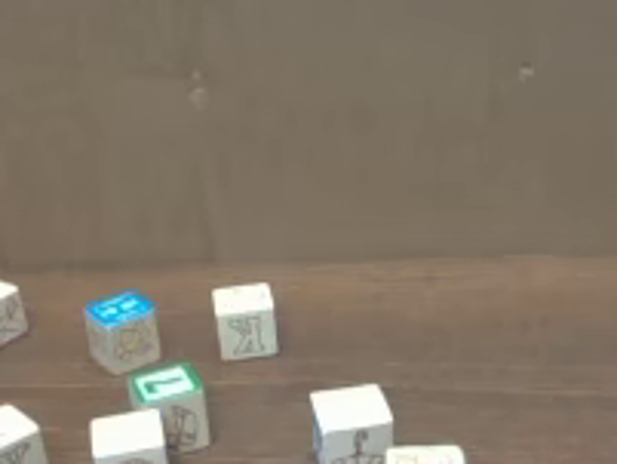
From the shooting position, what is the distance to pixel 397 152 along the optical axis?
60.2 centimetres

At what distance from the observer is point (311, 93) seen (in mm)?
595

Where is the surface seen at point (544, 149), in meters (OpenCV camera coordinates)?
(0.132, -0.046, 0.589)

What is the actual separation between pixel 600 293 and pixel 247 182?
0.22 meters

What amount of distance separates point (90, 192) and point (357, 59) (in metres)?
0.19

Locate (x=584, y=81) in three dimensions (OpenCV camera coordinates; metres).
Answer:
(0.149, -0.081, 0.571)

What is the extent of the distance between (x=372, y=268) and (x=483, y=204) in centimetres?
7.5

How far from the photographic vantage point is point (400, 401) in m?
0.48

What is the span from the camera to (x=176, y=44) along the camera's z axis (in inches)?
23.50

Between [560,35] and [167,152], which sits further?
[167,152]

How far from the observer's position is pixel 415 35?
0.57 metres

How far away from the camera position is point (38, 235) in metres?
0.66

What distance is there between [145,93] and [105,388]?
7.73 inches

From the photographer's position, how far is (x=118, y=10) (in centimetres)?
59.4

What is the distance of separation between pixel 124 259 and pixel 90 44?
143mm

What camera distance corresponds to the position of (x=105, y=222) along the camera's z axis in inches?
25.60

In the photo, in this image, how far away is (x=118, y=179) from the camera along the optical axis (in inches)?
25.06

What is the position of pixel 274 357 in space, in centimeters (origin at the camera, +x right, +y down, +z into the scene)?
(-1.9, 6.7, 52.4)

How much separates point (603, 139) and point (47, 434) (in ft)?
1.13
